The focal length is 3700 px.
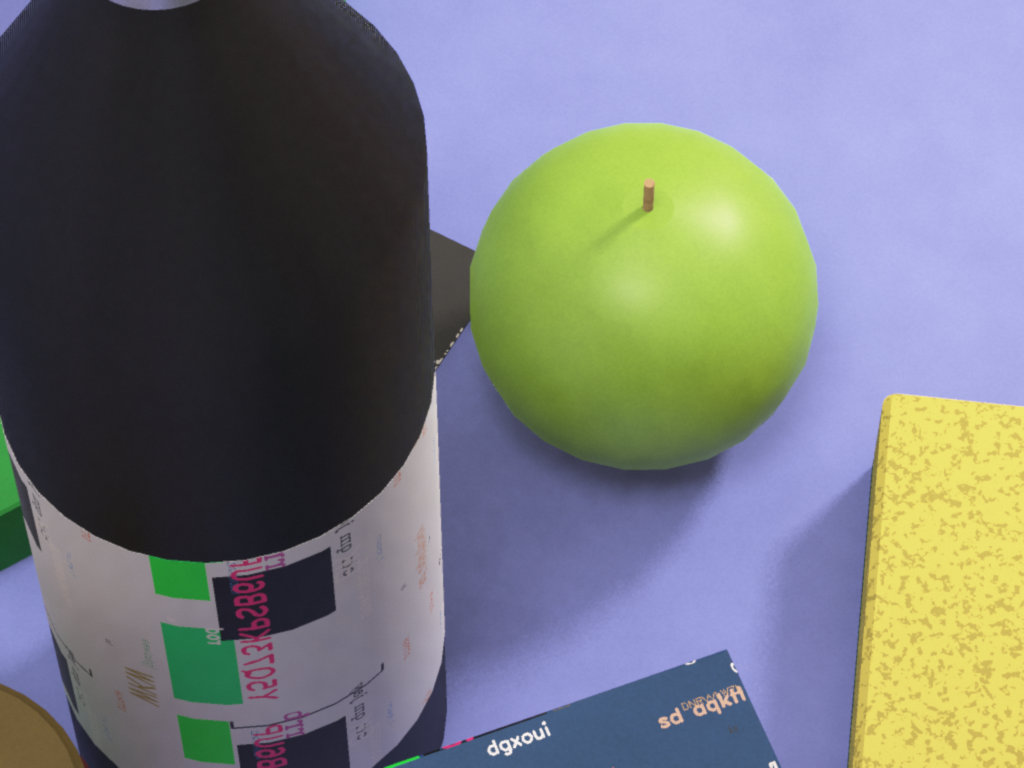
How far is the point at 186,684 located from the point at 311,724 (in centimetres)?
3.5

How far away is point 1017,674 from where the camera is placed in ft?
2.76

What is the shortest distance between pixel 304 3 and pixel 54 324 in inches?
2.85

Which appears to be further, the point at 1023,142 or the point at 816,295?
the point at 1023,142

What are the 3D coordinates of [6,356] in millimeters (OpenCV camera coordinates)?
(-94, -5, 685)

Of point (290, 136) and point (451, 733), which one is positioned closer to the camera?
point (290, 136)

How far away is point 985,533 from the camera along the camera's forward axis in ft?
2.82

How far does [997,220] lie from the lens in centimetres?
94.7

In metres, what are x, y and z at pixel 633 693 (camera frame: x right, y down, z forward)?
(0.021, 0.054, 0.642)

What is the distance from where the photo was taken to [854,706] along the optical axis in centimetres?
85.9

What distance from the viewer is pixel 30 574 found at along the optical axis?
89.4cm

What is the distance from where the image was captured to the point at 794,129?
3.153 ft

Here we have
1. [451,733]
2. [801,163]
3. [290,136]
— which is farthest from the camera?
[801,163]

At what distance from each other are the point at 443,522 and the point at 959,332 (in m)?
0.14

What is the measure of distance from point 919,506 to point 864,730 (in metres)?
0.06

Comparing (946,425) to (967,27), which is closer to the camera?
(946,425)

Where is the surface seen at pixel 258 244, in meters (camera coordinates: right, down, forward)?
(-0.044, -0.024, 0.645)

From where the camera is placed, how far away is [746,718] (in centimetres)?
64.0

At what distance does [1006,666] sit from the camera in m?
0.84

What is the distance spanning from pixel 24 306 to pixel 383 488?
99mm

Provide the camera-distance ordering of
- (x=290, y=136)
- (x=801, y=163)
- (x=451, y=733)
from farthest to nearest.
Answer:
(x=801, y=163) > (x=451, y=733) > (x=290, y=136)

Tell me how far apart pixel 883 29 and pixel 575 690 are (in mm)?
211

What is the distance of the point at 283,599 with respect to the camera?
29.04 inches
